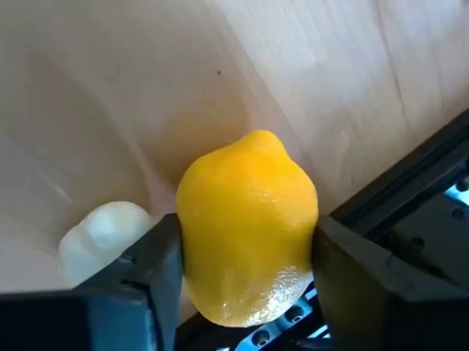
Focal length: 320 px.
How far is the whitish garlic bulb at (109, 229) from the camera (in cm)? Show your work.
Actual size ≈ 3.4 cm
Edge pixels: (62, 271), (138, 205)
Size in the image = √((138 - 62)² + (271 - 205)²) = 101 px
Depth = focal length × actual size / size in the image = 320 × 3.4 / 101 = 10.8 cm
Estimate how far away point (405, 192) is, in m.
0.14
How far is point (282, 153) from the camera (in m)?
0.10
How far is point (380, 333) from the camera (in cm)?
6.4
